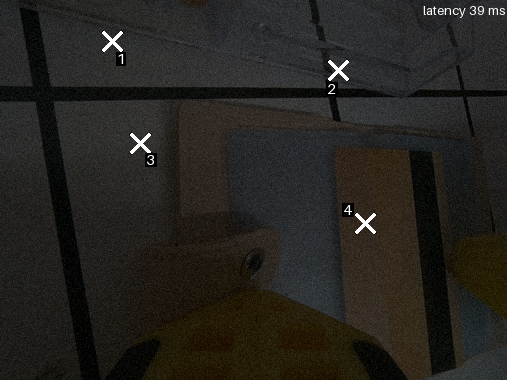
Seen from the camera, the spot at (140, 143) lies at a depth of 9.0 cm.
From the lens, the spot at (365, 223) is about 11.4 cm away.
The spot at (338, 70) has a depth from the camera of 13.0 cm.
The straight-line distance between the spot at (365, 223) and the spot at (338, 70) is 6.5 cm.
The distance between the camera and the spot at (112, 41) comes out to 9.0 cm.
